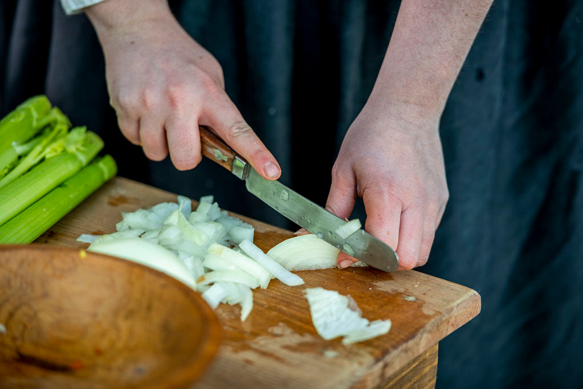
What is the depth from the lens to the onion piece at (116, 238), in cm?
105.5
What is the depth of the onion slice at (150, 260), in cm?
95.8
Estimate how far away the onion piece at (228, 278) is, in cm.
99.7
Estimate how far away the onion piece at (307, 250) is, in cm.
104.0
